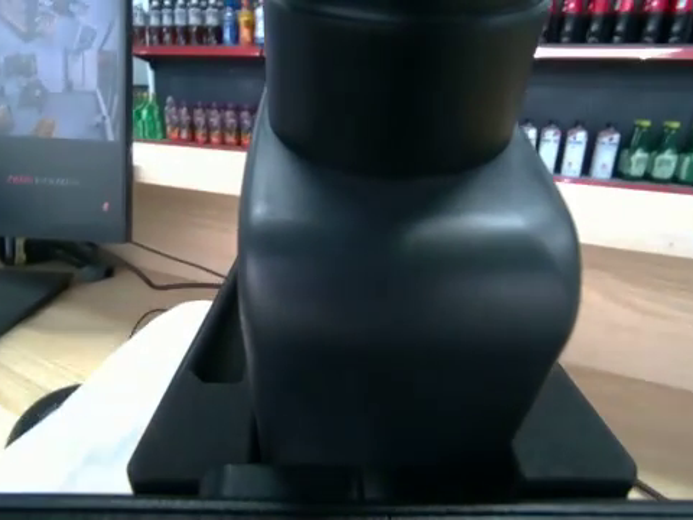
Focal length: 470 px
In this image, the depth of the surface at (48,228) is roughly 46.8 cm.
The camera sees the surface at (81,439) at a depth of 19.6 cm.
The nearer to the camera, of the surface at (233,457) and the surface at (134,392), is the surface at (233,457).
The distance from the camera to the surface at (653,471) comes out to 37.1 cm.
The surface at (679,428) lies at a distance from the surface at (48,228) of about 61.6 cm.
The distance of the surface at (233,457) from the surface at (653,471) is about 41.3 cm.
